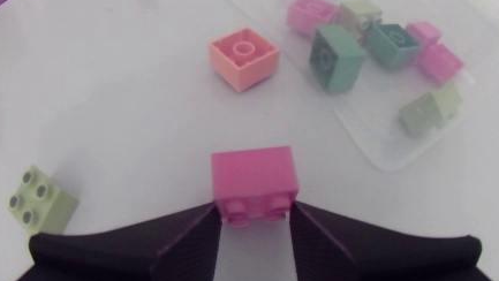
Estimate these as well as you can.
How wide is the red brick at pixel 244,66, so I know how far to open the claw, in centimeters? around 3.7 centimeters
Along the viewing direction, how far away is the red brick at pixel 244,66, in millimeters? around 142 millimeters
